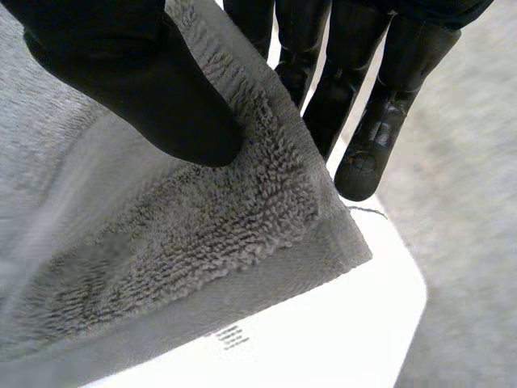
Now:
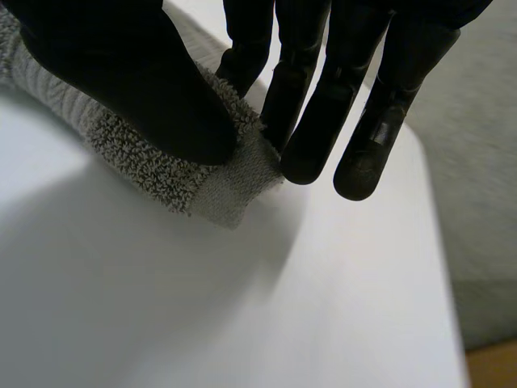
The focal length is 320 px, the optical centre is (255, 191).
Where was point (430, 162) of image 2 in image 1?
[423, 314]
